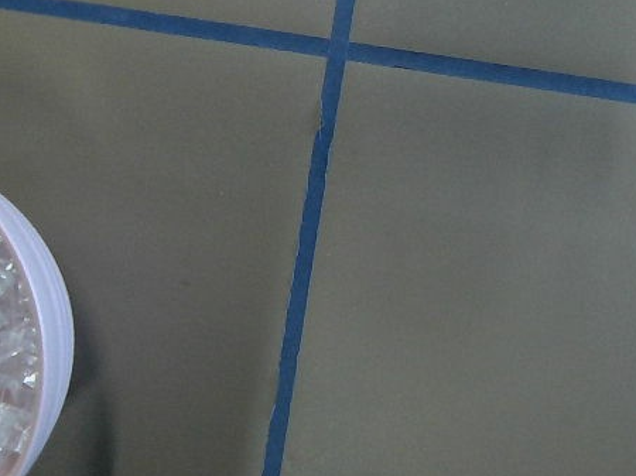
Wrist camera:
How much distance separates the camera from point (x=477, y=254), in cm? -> The camera is 35 cm from point (x=477, y=254).
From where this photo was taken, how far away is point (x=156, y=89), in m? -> Approximately 0.37 m.
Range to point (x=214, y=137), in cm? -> Somewhere near 36 cm.
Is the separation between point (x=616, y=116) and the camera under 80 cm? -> Yes.
